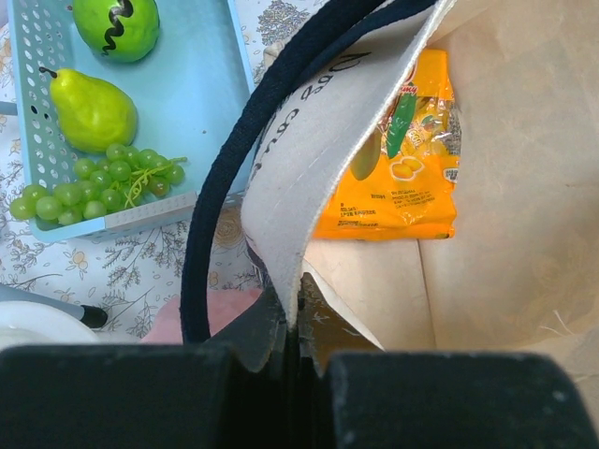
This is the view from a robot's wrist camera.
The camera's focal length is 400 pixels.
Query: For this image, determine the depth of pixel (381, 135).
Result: roughly 339 mm
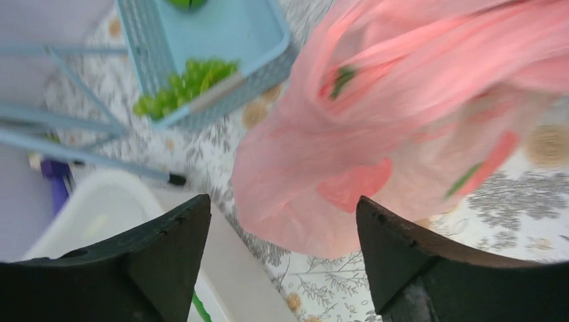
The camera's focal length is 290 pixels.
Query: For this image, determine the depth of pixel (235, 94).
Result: roughly 365 mm
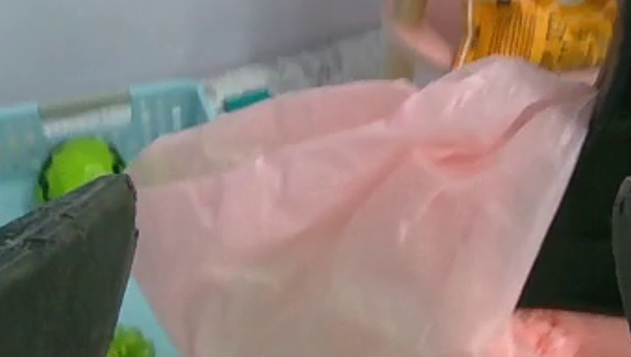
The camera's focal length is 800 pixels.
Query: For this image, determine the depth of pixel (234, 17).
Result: roughly 865 mm
